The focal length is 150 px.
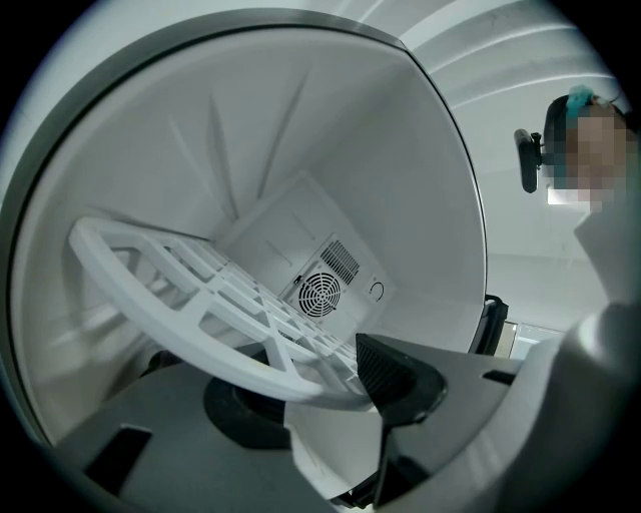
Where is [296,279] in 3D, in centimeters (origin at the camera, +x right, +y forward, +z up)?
(-4.7, 23.5, -3.6)

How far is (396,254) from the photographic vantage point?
9.95 inches

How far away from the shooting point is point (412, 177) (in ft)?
0.43

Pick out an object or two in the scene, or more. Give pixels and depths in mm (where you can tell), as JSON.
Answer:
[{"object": "round fan vent", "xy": [321, 294], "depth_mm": 248}, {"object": "shelf", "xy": [201, 302]}]

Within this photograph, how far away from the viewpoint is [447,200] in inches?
4.87

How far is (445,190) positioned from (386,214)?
0.282 feet

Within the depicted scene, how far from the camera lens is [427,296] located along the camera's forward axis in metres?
0.28

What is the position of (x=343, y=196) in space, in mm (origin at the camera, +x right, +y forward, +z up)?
(25, 222, 92)

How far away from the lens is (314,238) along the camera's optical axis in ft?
0.80

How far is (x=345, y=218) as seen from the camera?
0.26 meters

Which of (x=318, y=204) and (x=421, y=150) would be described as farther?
(x=318, y=204)

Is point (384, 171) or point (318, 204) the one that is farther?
point (318, 204)

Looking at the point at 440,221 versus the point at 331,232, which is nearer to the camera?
the point at 440,221

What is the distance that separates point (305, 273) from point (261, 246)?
80mm

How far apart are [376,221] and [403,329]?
9.04 inches

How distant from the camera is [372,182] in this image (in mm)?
170

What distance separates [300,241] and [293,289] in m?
0.07

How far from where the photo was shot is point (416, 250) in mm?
212
